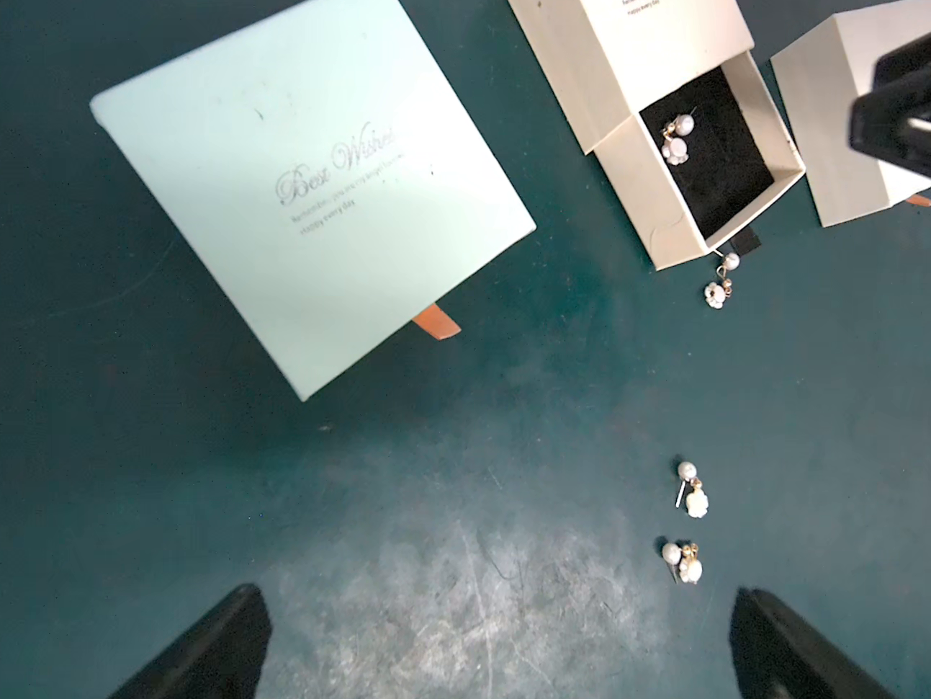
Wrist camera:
### How far away along the pointing direction is the earring at pixel (721, 289) from the gripper fingertips?
16cm.

### Give the lateral move that would center the gripper on the white box at pixel (621, 1).
4cm to the right.

### fingertips to the white box at pixel (621, 1), forward component along the gripper's pointing direction only?
16cm.

### Vertical offset of the white box at pixel (621, 1) w.r.t. gripper axis, gripper frame.
12cm up.

